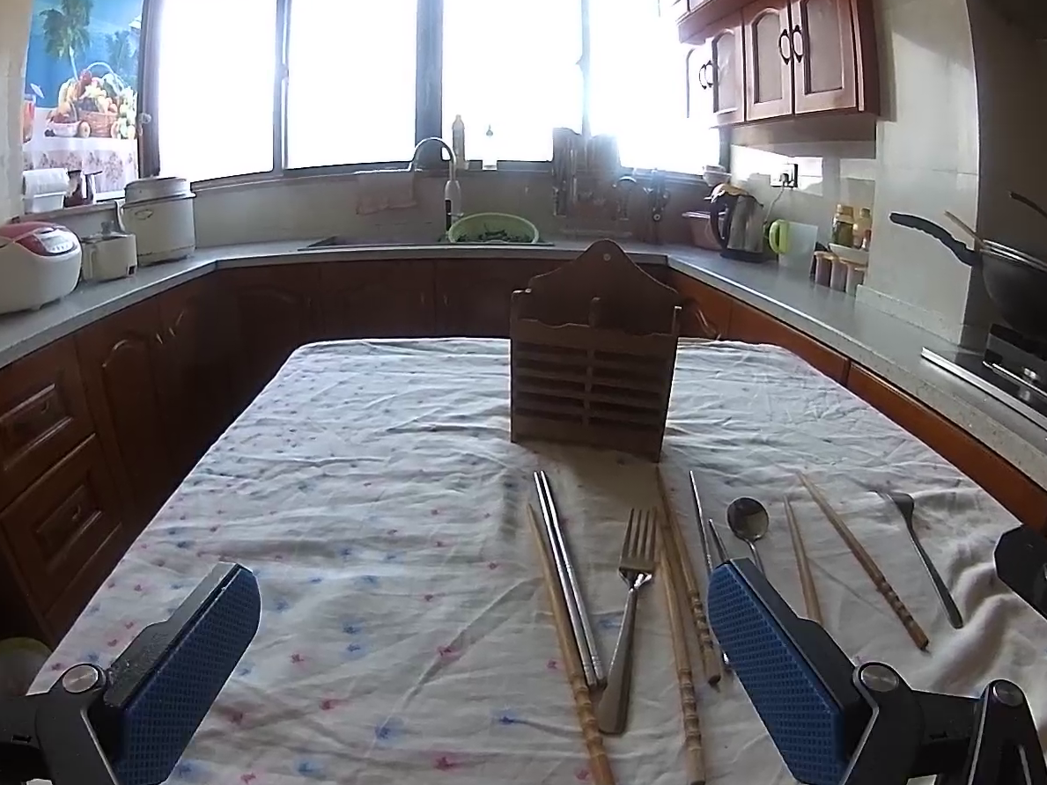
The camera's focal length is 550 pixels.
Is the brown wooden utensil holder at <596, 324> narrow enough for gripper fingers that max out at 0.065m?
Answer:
No
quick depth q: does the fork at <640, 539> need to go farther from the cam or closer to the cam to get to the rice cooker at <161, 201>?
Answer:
Farther
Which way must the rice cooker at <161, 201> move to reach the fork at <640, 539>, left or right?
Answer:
Right
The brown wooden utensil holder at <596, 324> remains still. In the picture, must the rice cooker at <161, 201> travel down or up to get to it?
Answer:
Down
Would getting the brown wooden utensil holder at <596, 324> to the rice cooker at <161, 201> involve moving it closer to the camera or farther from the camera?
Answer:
Farther
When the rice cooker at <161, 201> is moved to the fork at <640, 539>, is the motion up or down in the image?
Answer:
Down
